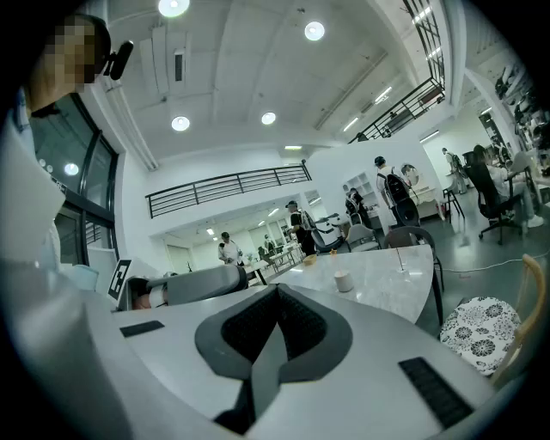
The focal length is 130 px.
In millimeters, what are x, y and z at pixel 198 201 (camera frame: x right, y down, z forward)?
(-2526, -646, 3759)

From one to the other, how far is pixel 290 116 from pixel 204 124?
12.873ft

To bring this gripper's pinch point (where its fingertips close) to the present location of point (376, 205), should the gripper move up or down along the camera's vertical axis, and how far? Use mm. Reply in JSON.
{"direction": "up", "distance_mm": 523}

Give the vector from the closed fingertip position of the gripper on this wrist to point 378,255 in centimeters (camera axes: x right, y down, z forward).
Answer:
(71.2, 18.5, 65.4)

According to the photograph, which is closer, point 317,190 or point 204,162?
point 204,162

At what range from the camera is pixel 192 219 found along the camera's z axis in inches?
136.37

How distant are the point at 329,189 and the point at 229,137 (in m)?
4.541

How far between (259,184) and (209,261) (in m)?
4.551

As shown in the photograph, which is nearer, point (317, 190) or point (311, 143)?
point (317, 190)

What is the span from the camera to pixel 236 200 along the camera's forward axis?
4.076 metres

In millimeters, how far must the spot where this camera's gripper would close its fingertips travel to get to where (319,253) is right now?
4579

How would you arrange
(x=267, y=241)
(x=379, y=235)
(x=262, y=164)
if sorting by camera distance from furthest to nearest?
(x=267, y=241) → (x=262, y=164) → (x=379, y=235)

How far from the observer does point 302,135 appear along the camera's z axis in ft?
20.384

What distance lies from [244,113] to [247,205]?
393.4 centimetres

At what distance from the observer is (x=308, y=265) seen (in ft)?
4.112

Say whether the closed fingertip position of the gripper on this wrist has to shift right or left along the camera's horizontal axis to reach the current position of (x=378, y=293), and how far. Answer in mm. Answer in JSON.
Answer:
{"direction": "right", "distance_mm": 441}

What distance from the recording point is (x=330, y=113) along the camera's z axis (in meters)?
5.557

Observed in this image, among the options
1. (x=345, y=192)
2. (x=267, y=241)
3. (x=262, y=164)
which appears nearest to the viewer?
(x=345, y=192)

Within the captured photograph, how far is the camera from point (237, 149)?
4.819 m

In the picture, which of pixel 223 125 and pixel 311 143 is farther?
pixel 311 143

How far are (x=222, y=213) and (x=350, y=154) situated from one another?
452.7 cm

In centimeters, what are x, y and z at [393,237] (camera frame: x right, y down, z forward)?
(129.6, 17.9, 117.2)

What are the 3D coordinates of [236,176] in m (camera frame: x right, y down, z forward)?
(-1.471, -1.615, 4.391)

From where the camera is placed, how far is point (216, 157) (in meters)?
4.404

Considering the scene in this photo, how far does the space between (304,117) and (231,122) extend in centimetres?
372.4

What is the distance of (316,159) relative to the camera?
4893mm

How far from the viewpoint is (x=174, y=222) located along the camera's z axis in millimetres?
3234
